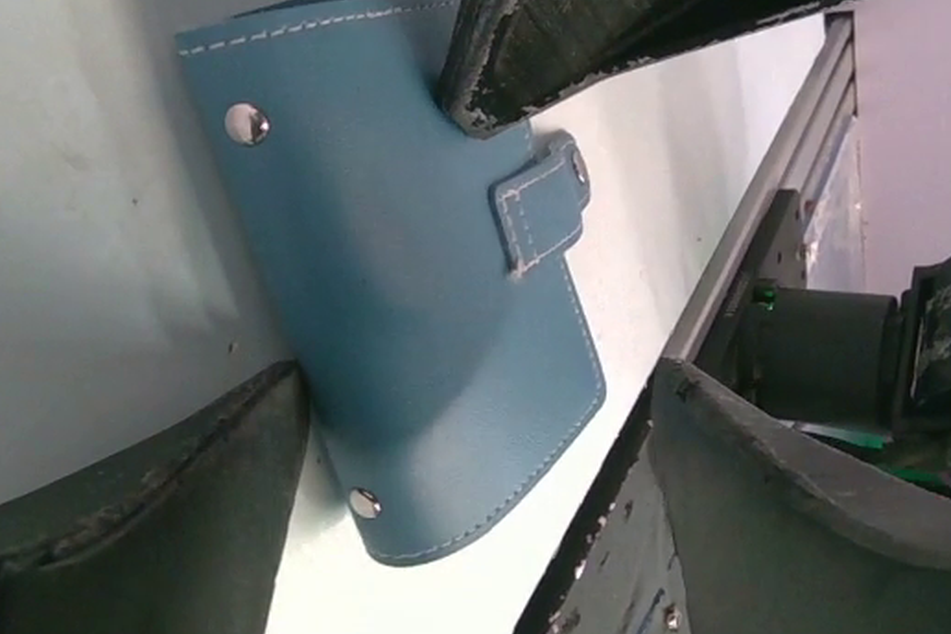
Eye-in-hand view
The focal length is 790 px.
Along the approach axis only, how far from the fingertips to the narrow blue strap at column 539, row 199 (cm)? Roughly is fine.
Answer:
Approximately 4 centimetres.
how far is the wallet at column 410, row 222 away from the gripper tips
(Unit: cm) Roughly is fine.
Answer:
approx 3 centimetres
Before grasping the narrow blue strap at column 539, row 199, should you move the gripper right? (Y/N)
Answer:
Y
